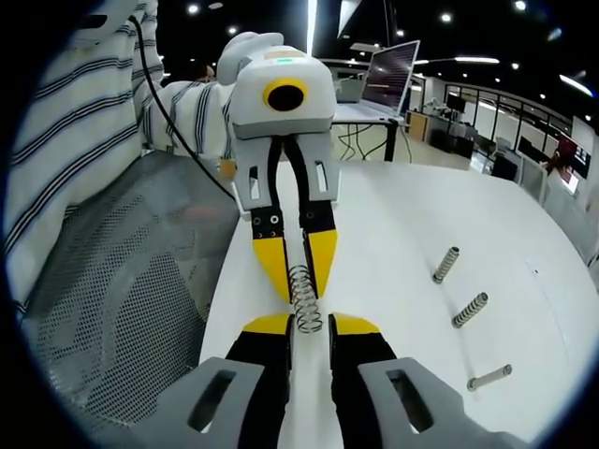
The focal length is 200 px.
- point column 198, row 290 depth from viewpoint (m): 0.230
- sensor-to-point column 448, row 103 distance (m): 3.118
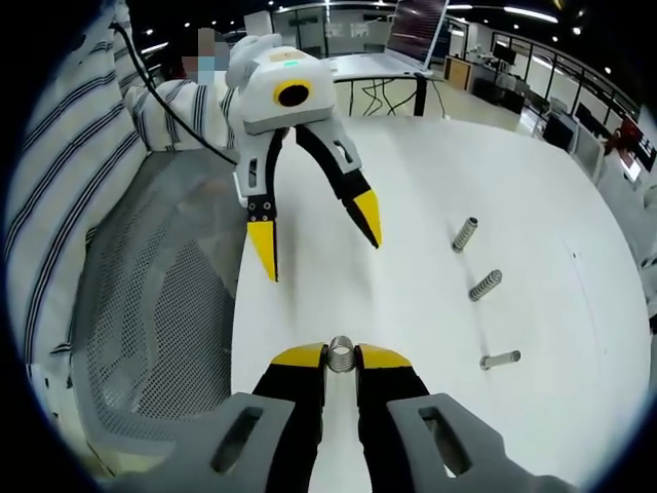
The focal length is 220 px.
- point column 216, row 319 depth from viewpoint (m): 0.239
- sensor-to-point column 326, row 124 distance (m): 0.170
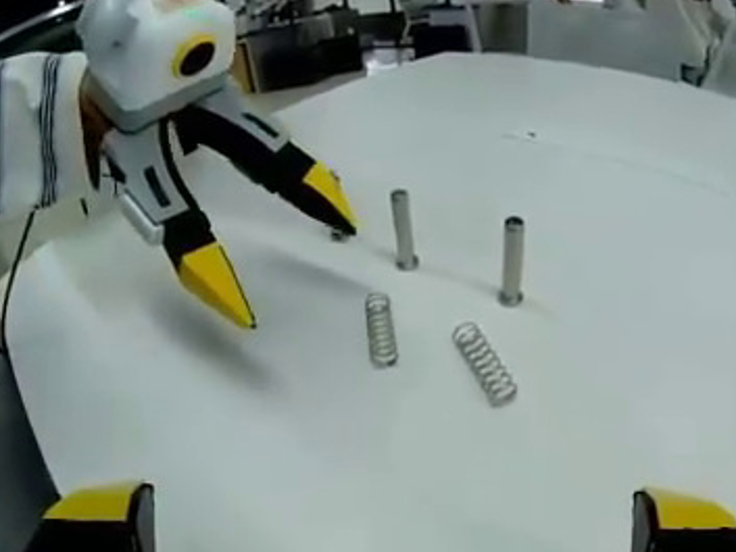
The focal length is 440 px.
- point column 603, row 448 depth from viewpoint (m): 0.179
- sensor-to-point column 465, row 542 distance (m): 0.158
